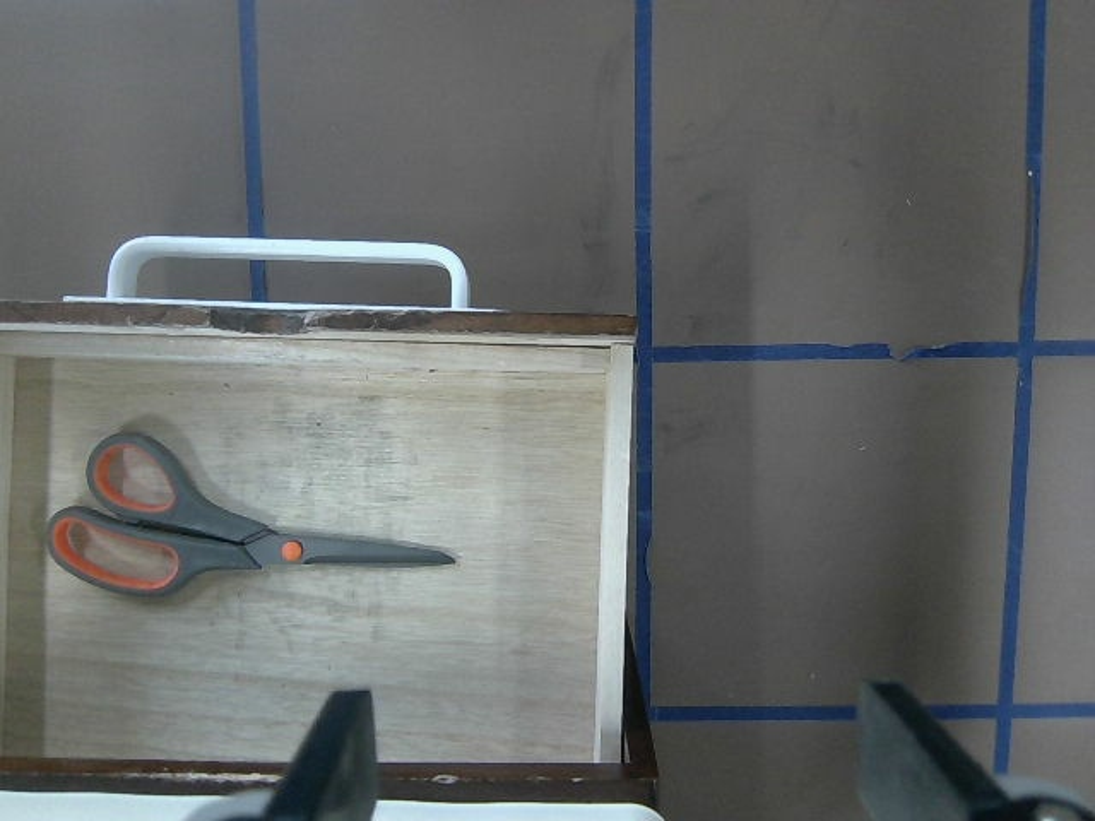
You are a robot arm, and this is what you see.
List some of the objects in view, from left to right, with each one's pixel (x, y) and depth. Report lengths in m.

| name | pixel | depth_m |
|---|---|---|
| gray and orange scissors | [165, 534] | 0.391 |
| wooden drawer | [500, 442] | 0.395 |

